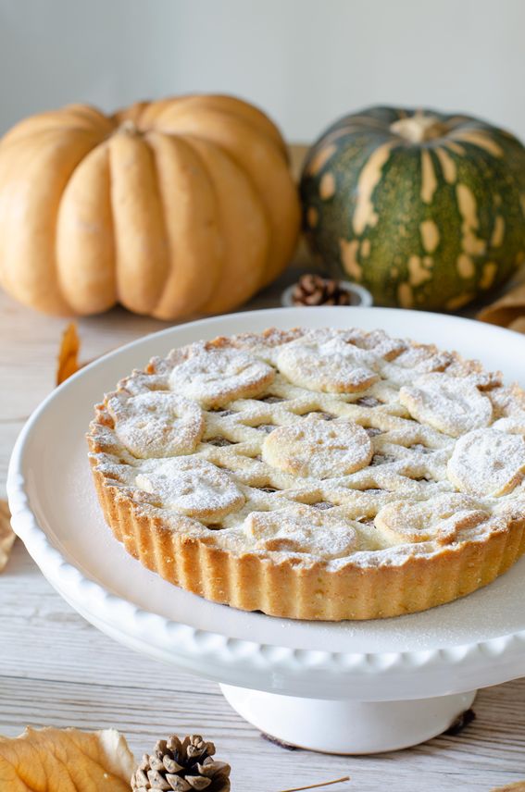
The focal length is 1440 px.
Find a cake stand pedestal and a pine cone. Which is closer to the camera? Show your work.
Cake stand pedestal: at (346, 720), depth ≈ 77.2 cm
Pine cone: at (319, 291), depth ≈ 110.1 cm
Compare the depths: 77.2 < 110.1
Answer: cake stand pedestal
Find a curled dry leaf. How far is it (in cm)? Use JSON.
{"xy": [68, 353], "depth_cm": 104.9}
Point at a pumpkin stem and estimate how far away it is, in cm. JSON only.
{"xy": [418, 128], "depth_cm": 114.3}
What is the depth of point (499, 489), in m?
0.768
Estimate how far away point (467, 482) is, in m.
0.772
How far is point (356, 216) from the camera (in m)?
1.117
